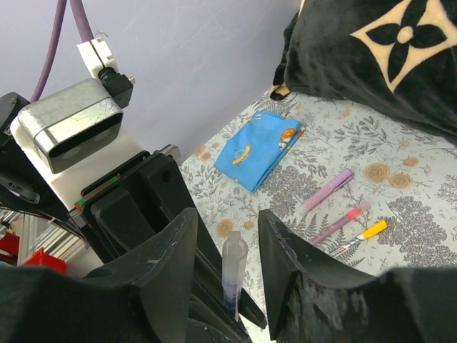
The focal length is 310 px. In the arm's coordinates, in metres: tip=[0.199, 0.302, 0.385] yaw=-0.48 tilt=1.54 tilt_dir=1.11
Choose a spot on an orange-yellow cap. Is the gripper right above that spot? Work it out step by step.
Orange-yellow cap: pixel (376, 229)
Spot straight below the gripper: (372, 339)
Error right in the picture ≈ 0.047 m
Error up in the picture ≈ 0.146 m
Picture right, in the arm's axes = (cos(yaw), sin(yaw)) = (cos(-0.48), sin(-0.48)) = (0.887, -0.462)
Picture up, in the arm's axes = (-sin(yaw), cos(yaw)) = (0.462, 0.887)
Move = error right × picture right + error up × picture up = 0.047 × (0.887, -0.462) + 0.146 × (0.462, 0.887) = (0.109, 0.108) m
Goal = tip + move = (0.199, 0.302) + (0.109, 0.108) = (0.308, 0.410) m
Length of the move = √(0.109² + 0.108²) = 0.153 m
Lined up (within 0.02 m)? 0.153 ≥ 0.02, so no
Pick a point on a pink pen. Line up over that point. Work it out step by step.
Pink pen: pixel (363, 206)
Spot straight below the gripper: (372, 339)
Error right in the picture ≈ 0.038 m, after correcting for the viewing angle (in raw pixels, the point is left of the landing spot)
Error up in the picture ≈ 0.193 m
Picture right, in the arm's axes = (cos(yaw), sin(yaw)) = (cos(-0.48), sin(-0.48)) = (0.887, -0.462)
Picture up, in the arm's axes = (-sin(yaw), cos(yaw)) = (0.462, 0.887)
Move = error right × picture right + error up × picture up = 0.038 × (0.887, -0.462) + 0.193 × (0.462, 0.887) = (0.123, 0.154) m
Goal = tip + move = (0.199, 0.302) + (0.123, 0.154) = (0.322, 0.456) m
Length of the move = √(0.123² + 0.154²) = 0.197 m
Already lined up (within 0.02 m)? 0.197 ≥ 0.02, so no
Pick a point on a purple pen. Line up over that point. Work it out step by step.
Purple pen: pixel (340, 180)
Spot straight below the gripper: (372, 339)
Error right in the picture ≈ 0.016 m, after correcting for the viewing angle (in raw pixels, the point is left of the landing spot)
Error up in the picture ≈ 0.245 m
Picture right, in the arm's axes = (cos(yaw), sin(yaw)) = (cos(-0.48), sin(-0.48)) = (0.887, -0.462)
Picture up, in the arm's axes = (-sin(yaw), cos(yaw)) = (0.462, 0.887)
Move = error right × picture right + error up × picture up = 0.016 × (0.887, -0.462) + 0.245 × (0.462, 0.887) = (0.127, 0.210) m
Goal = tip + move = (0.199, 0.302) + (0.127, 0.210) = (0.326, 0.512) m
Length of the move = √(0.127² + 0.210²) = 0.245 m
Already lined up (within 0.02 m)? 0.245 ≥ 0.02, so no
